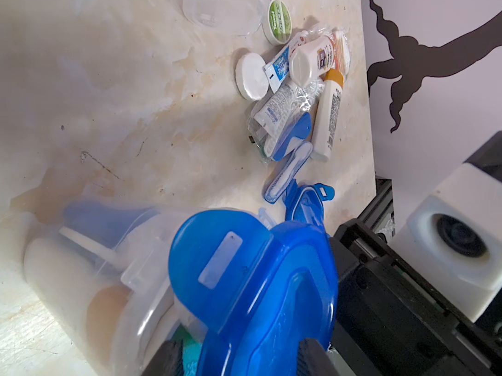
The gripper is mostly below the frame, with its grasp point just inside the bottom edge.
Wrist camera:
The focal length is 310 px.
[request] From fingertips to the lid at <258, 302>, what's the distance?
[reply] 18 mm
